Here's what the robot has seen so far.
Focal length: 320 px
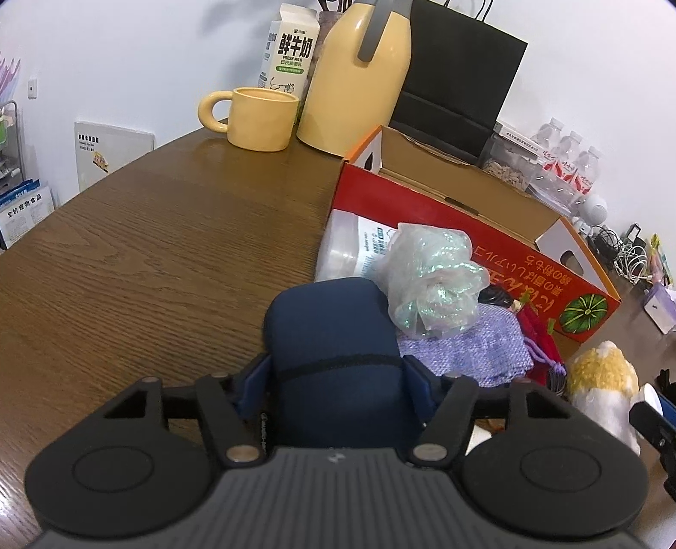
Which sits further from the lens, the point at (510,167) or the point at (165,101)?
the point at (165,101)
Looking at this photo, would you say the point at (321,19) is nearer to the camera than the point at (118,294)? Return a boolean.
false
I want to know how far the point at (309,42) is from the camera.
roughly 45.1 centimeters
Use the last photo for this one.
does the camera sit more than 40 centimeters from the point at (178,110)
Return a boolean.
true
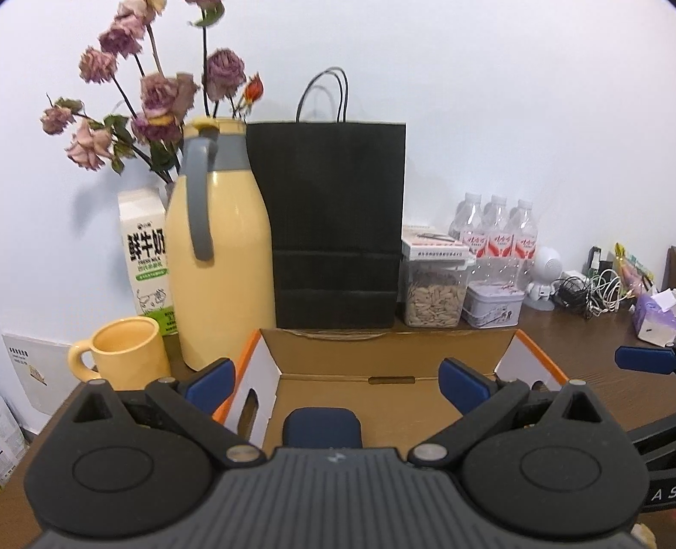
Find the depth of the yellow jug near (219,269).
roughly 33.6 centimeters
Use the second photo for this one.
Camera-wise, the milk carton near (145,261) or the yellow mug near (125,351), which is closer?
the yellow mug
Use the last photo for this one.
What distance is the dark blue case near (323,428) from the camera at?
roughly 26.7 centimeters
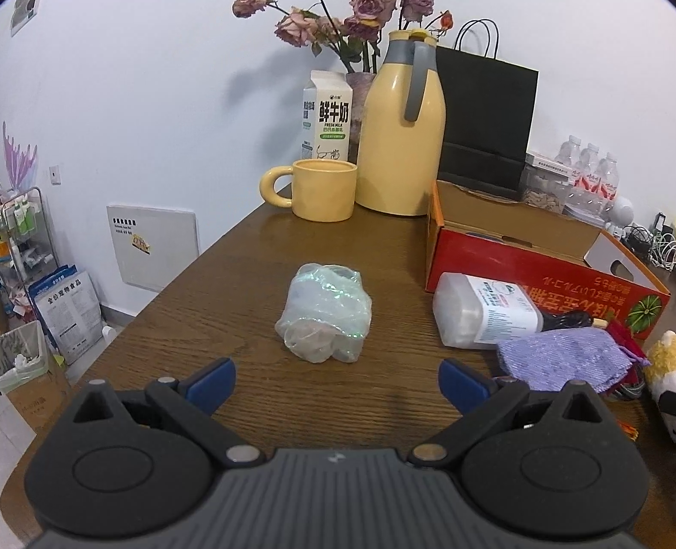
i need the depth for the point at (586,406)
roughly 6.8 centimeters
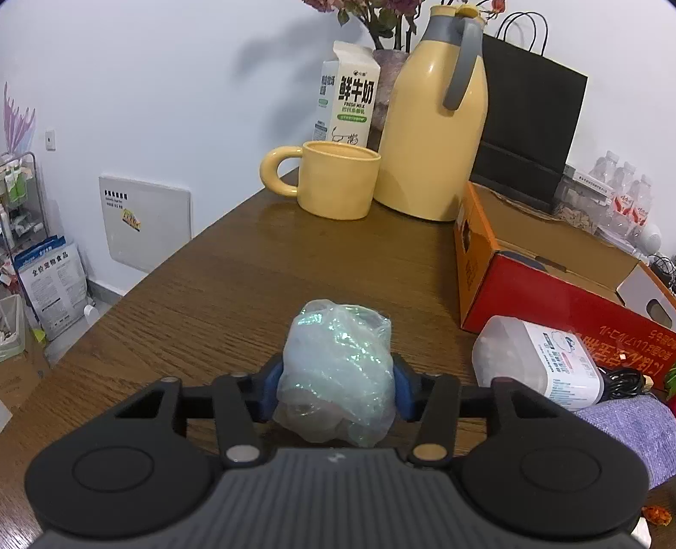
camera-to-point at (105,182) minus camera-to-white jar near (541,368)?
roughly 68.3 centimeters
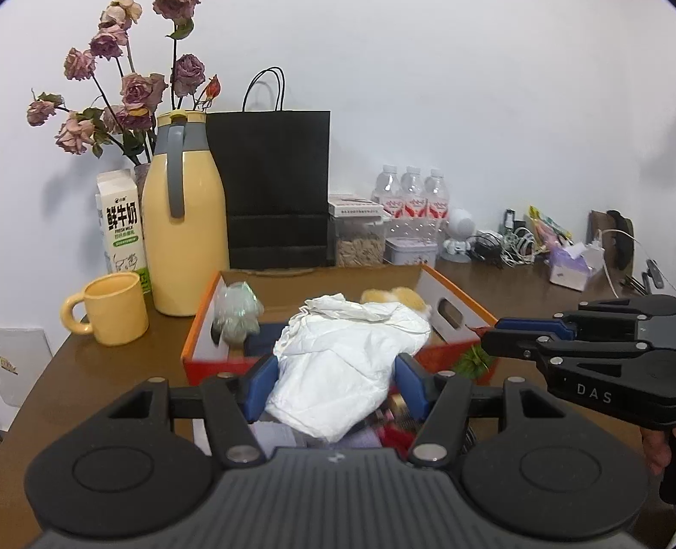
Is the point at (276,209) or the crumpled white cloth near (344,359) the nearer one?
the crumpled white cloth near (344,359)
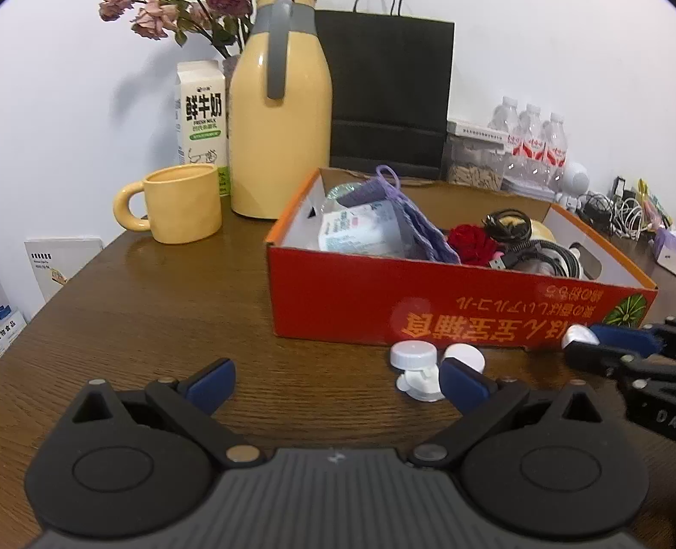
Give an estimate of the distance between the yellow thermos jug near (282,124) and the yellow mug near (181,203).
roughly 14.8 centimeters
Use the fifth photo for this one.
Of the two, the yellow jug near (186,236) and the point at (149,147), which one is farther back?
the point at (149,147)
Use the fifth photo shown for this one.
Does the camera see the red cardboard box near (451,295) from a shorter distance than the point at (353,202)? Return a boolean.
true
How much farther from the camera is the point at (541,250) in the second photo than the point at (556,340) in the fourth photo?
41.8 centimeters
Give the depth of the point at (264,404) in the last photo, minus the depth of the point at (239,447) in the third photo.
10.9 centimeters
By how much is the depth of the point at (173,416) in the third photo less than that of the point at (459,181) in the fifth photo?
71.4 centimeters
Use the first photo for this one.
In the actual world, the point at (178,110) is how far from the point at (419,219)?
roughly 79.2 centimeters
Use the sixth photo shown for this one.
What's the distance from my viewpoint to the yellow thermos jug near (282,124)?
roughly 34.6 centimeters
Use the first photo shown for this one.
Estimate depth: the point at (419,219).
roughly 26.0 centimeters
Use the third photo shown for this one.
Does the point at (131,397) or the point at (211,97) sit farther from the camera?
the point at (211,97)
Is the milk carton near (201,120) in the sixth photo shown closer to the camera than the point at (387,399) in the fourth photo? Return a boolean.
false
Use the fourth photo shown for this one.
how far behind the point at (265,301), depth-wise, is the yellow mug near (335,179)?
roughly 11.3 centimeters
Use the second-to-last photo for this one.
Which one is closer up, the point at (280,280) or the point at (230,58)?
the point at (280,280)
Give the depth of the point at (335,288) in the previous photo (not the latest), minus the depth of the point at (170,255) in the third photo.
-47.2 centimeters
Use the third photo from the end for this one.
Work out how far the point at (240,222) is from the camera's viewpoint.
roughly 33.0 centimeters
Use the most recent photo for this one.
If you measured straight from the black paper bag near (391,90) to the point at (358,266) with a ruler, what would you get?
roughly 40.6 centimeters
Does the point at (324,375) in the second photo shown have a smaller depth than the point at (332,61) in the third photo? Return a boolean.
true
